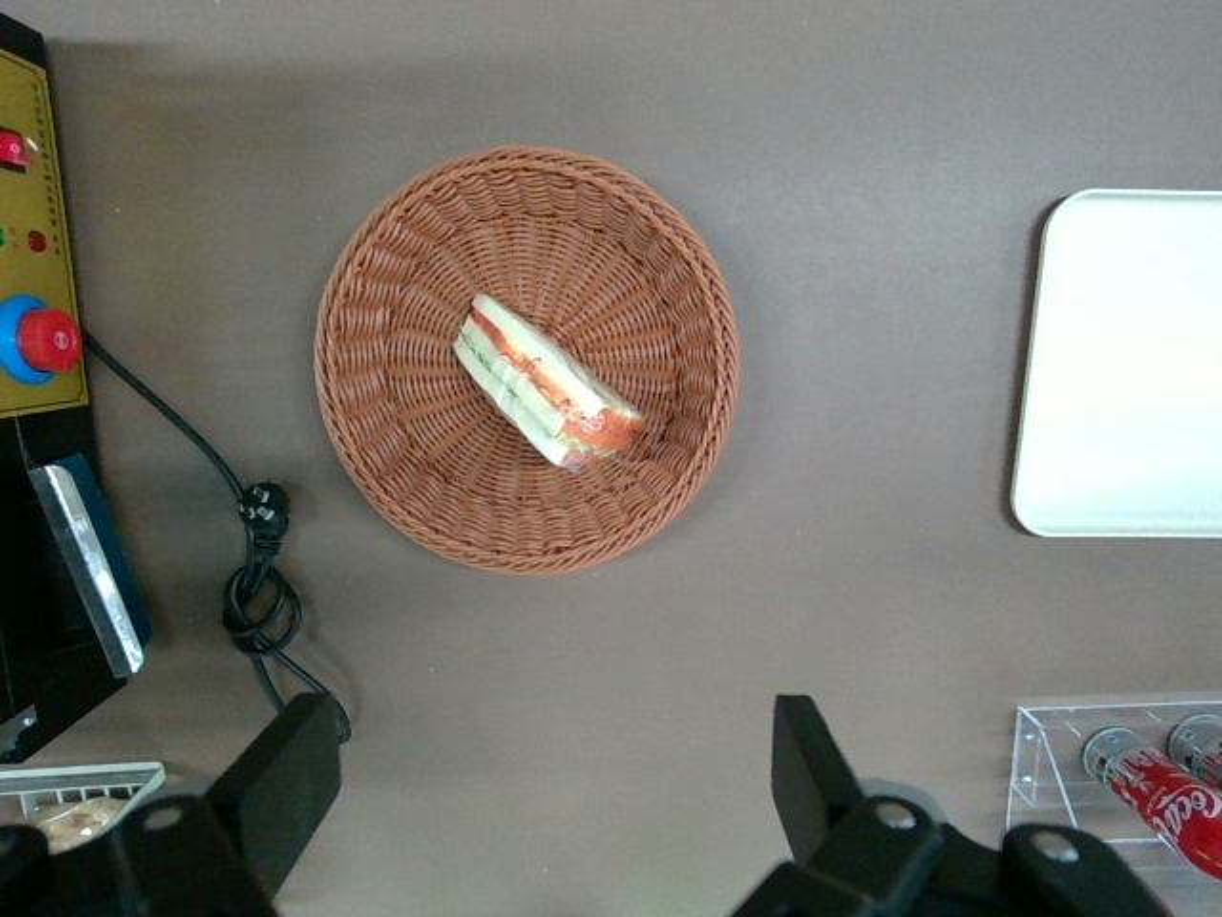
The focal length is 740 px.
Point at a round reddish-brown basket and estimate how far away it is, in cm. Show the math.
Location: (545, 230)
Edge pixels: (526, 148), (526, 572)
Size in pixels = 572 - 148 = 424 px
Real size ≈ 29.0 cm
Distance = focal length × real size / size in pixels = 740 × 29.0 / 424 = 50.6 cm
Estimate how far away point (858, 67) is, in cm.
52.7
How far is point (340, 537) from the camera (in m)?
0.585
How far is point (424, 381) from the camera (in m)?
0.553
